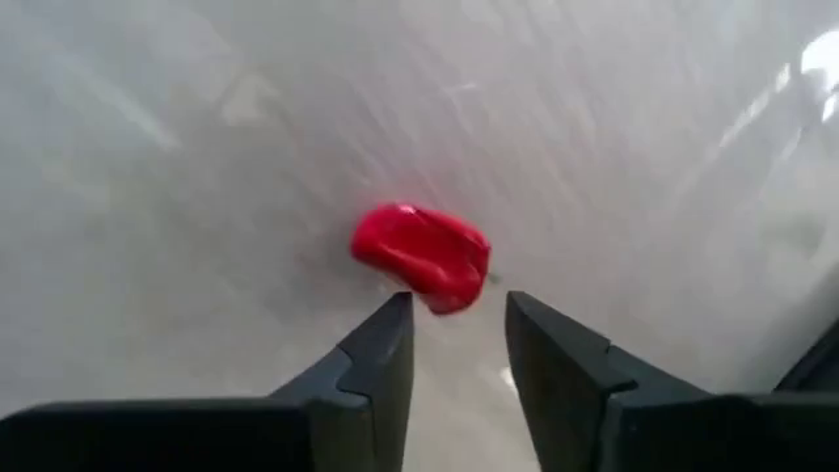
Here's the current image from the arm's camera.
Question: Which way, up or down in the wrist camera picture, should the jaws move so they point straight at the small red berry?
Answer: The gripper should go up.

Question: Tell me whether the small red berry is left or right of the end effector.
Answer: It's left for the small red berry.

Question: Determine the axial distance between the fingertips and the small red berry.
Answer: 0.2 inches in the pointing direction.

